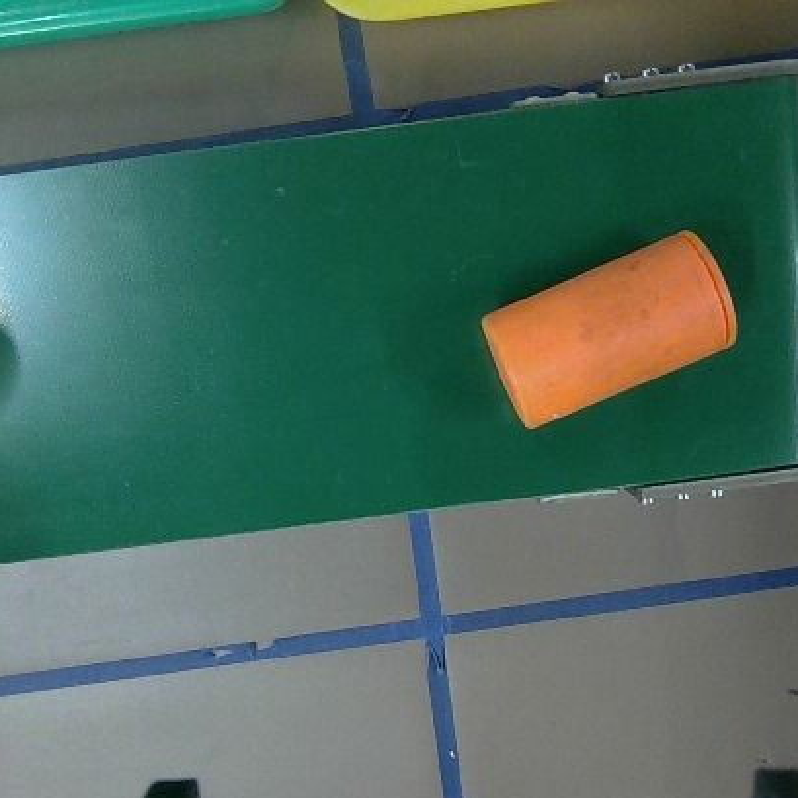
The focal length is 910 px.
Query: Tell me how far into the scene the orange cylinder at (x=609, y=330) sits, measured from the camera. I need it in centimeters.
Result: about 32.9 centimeters
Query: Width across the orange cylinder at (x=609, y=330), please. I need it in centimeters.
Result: about 4.6 centimeters
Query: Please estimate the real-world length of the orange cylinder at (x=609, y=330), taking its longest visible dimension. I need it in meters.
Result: about 0.088 meters
